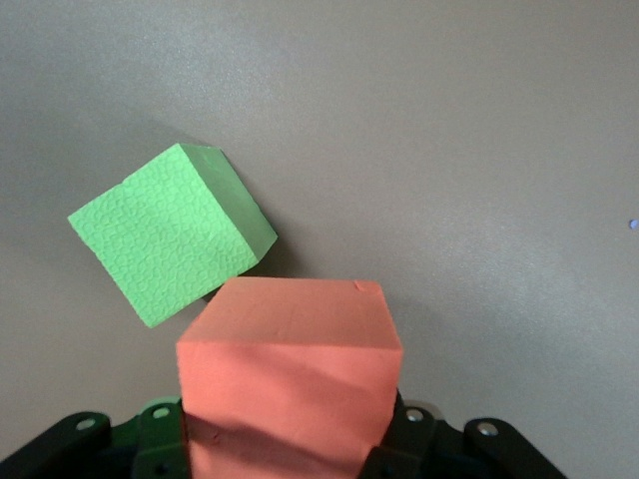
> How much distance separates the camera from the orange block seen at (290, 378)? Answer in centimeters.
About 10.6cm.
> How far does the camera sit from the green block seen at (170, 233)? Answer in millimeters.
About 166mm.
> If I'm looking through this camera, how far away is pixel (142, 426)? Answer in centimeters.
About 10.6cm.
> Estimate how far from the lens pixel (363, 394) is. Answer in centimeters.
About 10.8cm.
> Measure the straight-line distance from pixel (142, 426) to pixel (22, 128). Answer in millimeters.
About 198mm.
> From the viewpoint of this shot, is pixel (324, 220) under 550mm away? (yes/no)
Yes.
